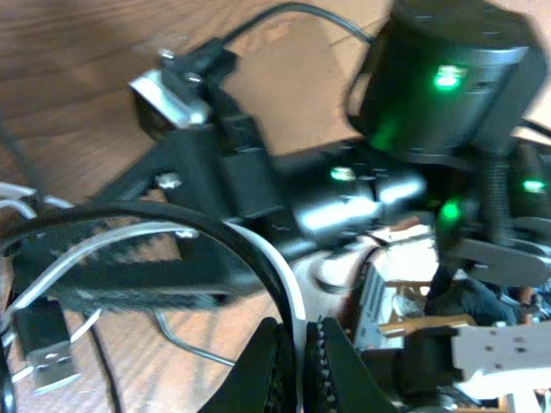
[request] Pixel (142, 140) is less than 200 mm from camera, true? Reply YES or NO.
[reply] NO
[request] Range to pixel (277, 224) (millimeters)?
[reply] 140 mm
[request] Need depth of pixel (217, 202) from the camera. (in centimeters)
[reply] 13.7 cm
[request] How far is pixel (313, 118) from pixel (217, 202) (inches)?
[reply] 21.1 in
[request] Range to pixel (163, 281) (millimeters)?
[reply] 136 mm
